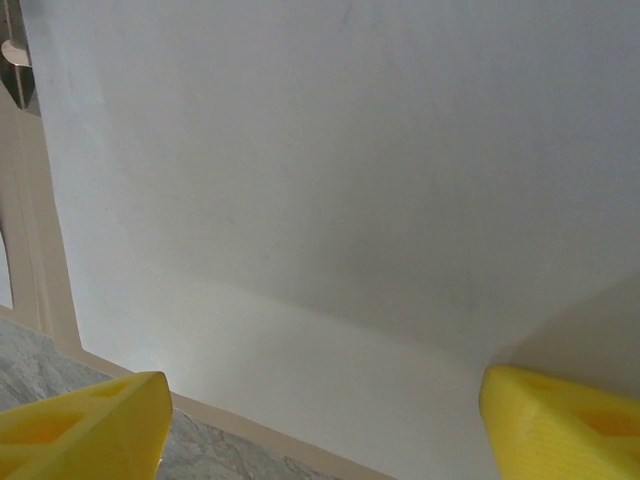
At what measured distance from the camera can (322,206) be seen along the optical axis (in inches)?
4.02

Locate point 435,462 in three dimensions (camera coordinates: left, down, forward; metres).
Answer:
(-0.032, 0.062, 0.108)

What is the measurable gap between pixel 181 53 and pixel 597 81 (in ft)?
0.331

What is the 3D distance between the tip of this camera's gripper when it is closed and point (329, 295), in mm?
25

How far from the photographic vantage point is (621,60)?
0.223ft

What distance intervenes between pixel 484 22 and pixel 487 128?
2.0 centimetres

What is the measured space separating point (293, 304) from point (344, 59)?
6.7 centimetres

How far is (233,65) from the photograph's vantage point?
0.338 ft

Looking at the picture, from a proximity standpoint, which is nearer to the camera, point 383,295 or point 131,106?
point 383,295

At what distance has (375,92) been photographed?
0.290 ft

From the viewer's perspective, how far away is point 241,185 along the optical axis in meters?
0.112

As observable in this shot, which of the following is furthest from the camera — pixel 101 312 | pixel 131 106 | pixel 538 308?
pixel 101 312

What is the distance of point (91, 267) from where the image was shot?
6.17 inches

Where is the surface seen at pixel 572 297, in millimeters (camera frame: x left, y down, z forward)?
(-53, 12, 81)

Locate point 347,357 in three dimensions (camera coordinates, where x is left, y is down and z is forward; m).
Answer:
(-0.007, 0.033, 0.112)

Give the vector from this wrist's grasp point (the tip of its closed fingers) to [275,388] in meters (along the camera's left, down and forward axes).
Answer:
(0.016, 0.013, 0.035)

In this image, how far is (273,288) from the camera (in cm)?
11.7

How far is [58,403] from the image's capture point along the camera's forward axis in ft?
0.244

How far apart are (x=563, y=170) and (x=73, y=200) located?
16.2 cm

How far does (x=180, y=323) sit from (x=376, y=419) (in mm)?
76

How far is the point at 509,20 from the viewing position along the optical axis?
7.4 centimetres

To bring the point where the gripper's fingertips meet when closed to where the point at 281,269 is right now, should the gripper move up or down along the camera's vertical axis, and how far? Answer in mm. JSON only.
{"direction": "up", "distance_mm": 27}

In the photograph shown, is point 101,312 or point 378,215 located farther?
point 101,312

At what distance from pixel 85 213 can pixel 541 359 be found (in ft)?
0.518

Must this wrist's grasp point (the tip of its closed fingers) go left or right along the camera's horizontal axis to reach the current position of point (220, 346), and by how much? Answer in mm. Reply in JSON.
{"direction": "left", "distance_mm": 36}

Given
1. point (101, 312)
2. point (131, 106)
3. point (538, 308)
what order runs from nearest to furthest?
1. point (538, 308)
2. point (131, 106)
3. point (101, 312)

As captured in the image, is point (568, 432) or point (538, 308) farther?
point (538, 308)
